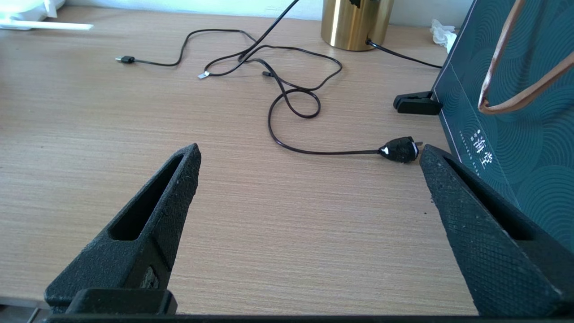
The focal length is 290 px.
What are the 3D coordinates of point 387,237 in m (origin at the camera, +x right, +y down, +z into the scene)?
(0.097, 0.072, 0.282)

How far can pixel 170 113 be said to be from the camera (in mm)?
392

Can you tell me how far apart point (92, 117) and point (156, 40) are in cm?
20.6

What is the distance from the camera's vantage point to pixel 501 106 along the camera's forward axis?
19.8 centimetres

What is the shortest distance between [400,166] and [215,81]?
29.4cm

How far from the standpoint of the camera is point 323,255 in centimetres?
26.9

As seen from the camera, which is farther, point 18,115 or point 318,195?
point 18,115

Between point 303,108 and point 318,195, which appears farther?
point 303,108

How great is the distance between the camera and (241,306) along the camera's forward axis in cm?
24.1

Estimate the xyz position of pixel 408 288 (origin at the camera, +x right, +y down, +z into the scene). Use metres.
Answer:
(0.106, 0.109, 0.252)

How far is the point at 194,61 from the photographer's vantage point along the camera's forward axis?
47.3 cm

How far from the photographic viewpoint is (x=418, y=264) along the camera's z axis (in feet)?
0.87

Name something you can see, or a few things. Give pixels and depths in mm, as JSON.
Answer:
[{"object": "black plug", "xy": [399, 149], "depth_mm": 327}]

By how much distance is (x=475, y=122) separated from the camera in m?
0.31

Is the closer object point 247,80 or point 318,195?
point 318,195

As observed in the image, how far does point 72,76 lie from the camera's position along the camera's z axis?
44.6cm

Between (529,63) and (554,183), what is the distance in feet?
0.33

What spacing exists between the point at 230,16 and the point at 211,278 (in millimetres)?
515
